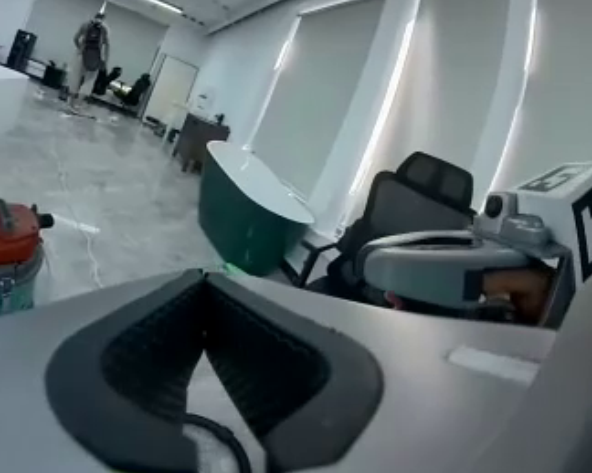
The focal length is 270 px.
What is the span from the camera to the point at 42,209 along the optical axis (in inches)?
47.08

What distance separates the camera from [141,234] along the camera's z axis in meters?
1.650

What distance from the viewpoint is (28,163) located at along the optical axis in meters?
1.397

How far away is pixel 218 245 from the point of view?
6.791 ft

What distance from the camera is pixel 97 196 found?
1.678m

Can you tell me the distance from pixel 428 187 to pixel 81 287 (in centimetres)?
161.5

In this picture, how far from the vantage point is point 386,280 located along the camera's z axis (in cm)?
19.3

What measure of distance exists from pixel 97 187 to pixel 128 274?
99.8 centimetres

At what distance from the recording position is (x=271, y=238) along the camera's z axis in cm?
192.9

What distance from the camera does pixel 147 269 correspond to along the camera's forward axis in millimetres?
1416

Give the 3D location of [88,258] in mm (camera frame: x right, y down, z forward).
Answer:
(-1017, 181, 1187)

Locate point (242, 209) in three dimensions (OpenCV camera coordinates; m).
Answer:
(-0.350, -0.173, 1.839)

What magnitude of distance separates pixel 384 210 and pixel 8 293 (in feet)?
4.855

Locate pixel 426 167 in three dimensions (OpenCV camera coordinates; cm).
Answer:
(61.8, -28.6, 129.4)

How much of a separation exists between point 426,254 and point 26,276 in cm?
89.4

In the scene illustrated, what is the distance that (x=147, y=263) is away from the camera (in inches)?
57.28
